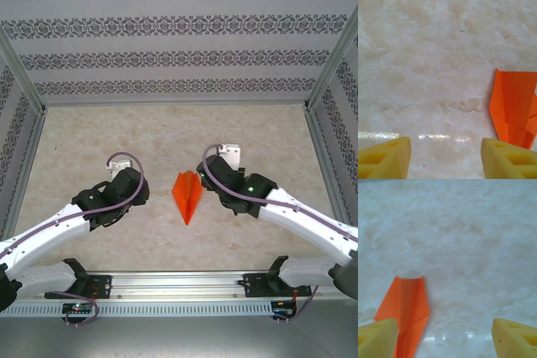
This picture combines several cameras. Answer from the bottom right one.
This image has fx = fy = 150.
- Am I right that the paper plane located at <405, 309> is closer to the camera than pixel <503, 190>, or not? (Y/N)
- Y
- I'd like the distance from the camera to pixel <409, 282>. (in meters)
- 0.318 m
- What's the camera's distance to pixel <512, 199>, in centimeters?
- 42.9 cm
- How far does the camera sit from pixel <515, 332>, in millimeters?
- 71 mm
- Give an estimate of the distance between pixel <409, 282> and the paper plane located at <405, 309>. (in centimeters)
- 5.9 cm
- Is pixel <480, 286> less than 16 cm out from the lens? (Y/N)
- N
